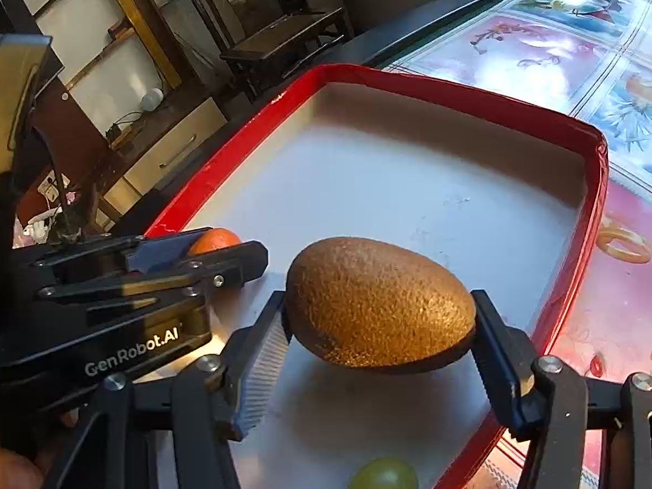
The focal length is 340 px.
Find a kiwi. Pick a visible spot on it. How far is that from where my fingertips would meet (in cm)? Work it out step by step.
Where the fingertips would meet: pixel (379, 306), depth ≈ 12.9 cm
Kiwi: pixel (366, 303), depth ≈ 9.4 cm
Ahead = object depth - fingertip depth = 9.4 - 12.9 = -3.5 cm
Right of the fingertips ≈ -0.4 cm
Down from the fingertips ≈ -1.1 cm
Straight-line distance = √(ahead² + right² + down²) = √((-3.5)² + (-0.4)² + (-1.1)²) = 3.7 cm
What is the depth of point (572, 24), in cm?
24.6
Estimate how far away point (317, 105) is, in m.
0.23
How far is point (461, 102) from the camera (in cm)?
17.8
